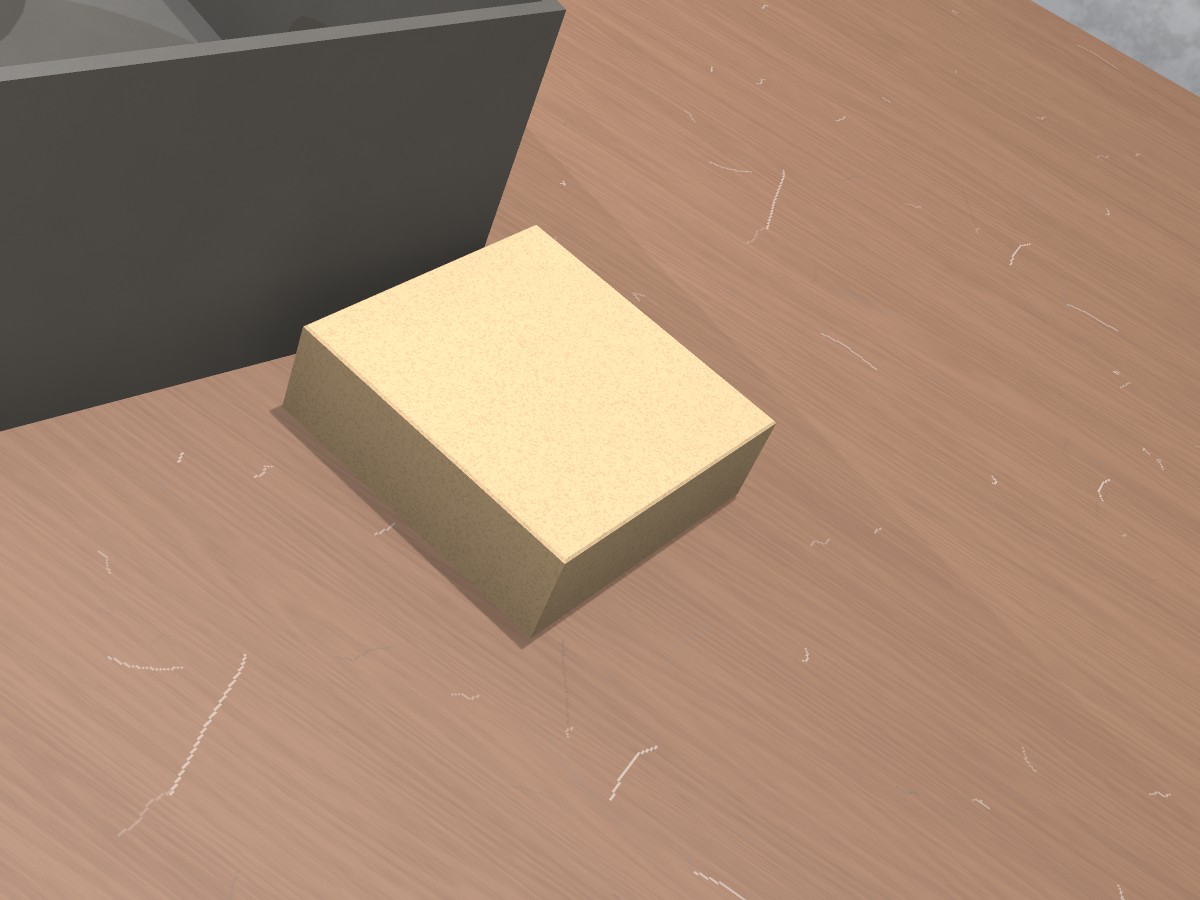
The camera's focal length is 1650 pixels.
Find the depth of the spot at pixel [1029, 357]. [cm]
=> 65.8 centimetres
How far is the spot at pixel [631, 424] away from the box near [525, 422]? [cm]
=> 3.5 centimetres
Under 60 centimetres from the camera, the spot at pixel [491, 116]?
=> Yep
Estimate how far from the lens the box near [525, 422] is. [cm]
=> 48.4 centimetres
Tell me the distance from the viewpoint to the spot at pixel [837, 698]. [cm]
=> 49.6 centimetres
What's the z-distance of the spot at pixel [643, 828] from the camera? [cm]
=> 44.0 centimetres
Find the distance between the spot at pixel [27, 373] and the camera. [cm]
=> 45.6 centimetres
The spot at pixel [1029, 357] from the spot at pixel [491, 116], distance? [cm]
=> 26.5 centimetres
